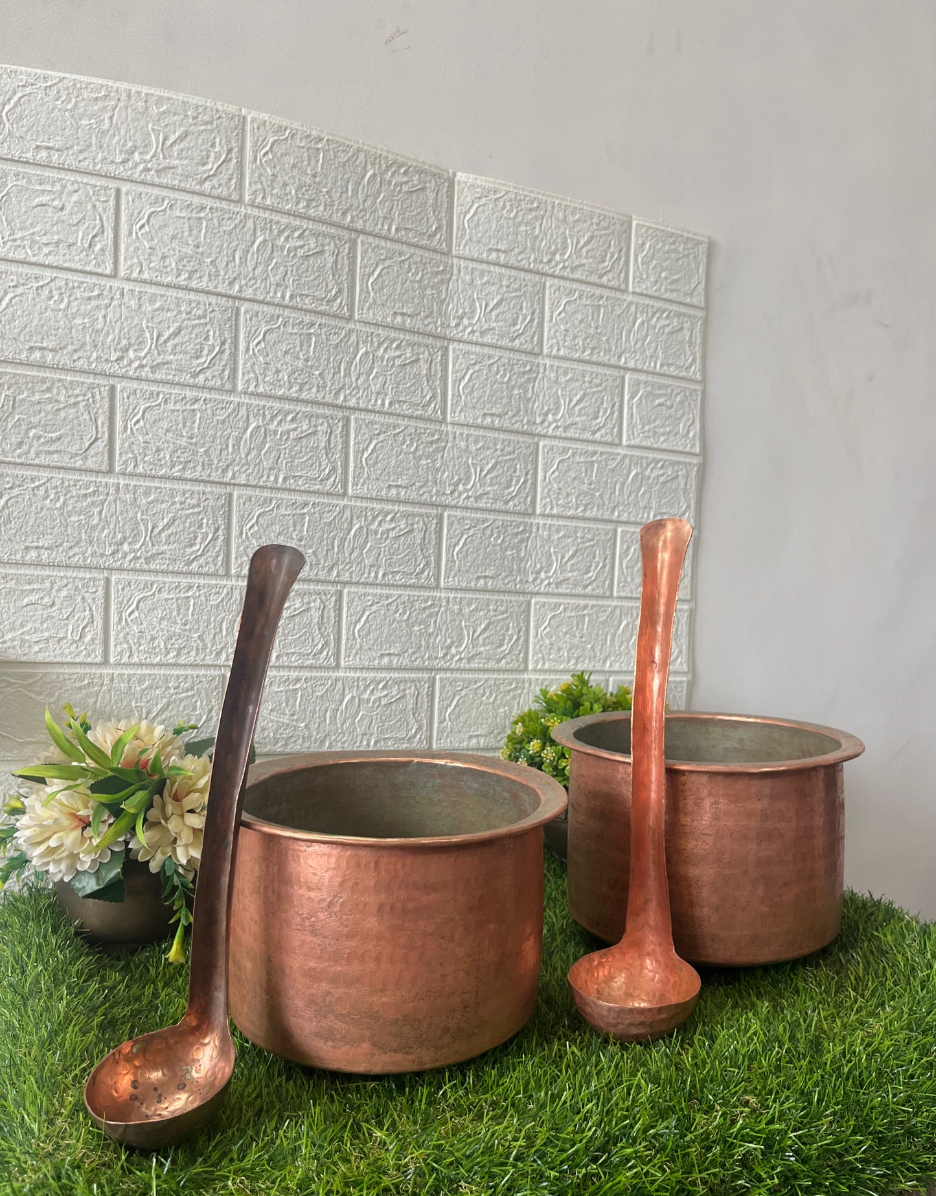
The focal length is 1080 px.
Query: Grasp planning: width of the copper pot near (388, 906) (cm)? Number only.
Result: 22.3
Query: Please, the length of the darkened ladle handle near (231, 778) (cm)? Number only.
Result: 28.4
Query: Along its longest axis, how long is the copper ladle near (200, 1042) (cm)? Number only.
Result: 35.7
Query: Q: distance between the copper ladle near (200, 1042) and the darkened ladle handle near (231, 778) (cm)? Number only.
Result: 15.7
